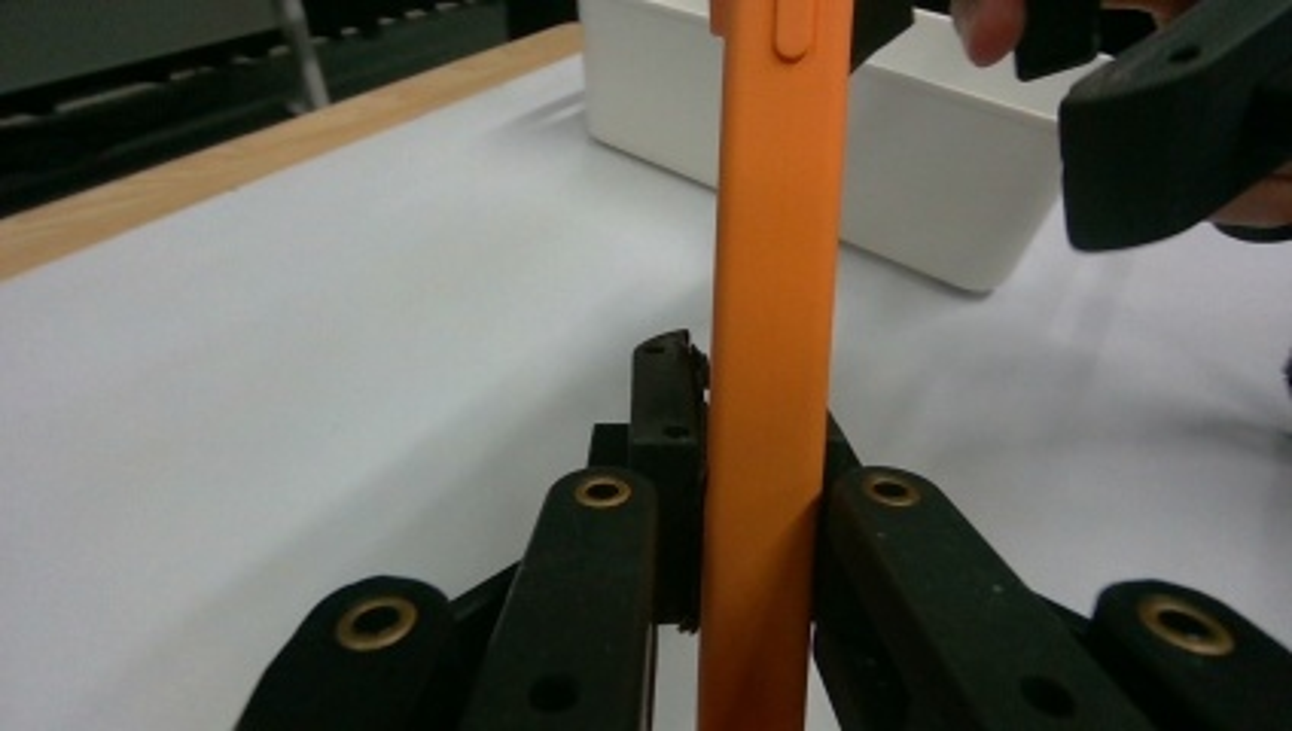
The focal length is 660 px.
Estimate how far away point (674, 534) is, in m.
0.09
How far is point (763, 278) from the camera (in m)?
0.07
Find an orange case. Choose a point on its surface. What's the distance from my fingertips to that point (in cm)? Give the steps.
Where the fingertips would meet: pixel (702, 410), depth ≈ 11.4 cm
Orange case: pixel (787, 35), depth ≈ 6.8 cm
Forward = object depth - fingertip depth = 6.8 - 11.4 = -4.6 cm
Right of the fingertips ≈ 0.5 cm
Down from the fingertips ≈ -4.2 cm
Distance = √(forward² + right² + down²) = √((-4.6)² + 0.5² + (-4.2)²) = 6.2 cm
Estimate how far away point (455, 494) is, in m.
0.23
